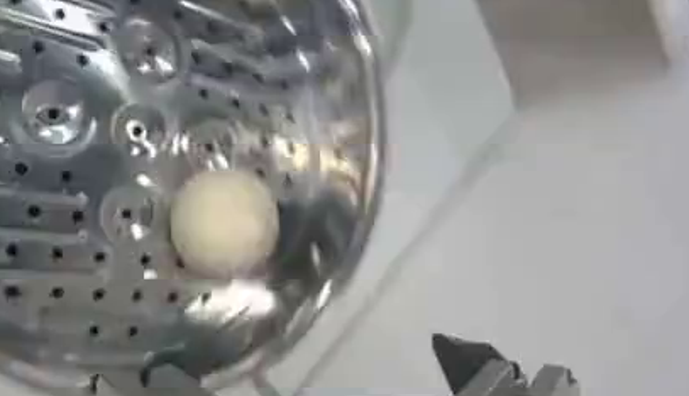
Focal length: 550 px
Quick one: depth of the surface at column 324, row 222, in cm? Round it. The surface at column 324, row 222 sits 39 centimetres from the camera.
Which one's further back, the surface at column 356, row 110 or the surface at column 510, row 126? Of the surface at column 356, row 110 and the surface at column 510, row 126, the one with the larger depth is the surface at column 510, row 126.
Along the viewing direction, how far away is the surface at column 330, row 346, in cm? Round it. The depth of the surface at column 330, row 346 is 63 centimetres.
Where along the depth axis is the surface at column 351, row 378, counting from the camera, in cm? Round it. The surface at column 351, row 378 is at a depth of 62 centimetres.
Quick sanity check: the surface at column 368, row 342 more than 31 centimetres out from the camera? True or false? true
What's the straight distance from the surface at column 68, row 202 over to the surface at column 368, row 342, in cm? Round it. The actual distance between the surface at column 68, row 202 and the surface at column 368, row 342 is close to 40 centimetres.
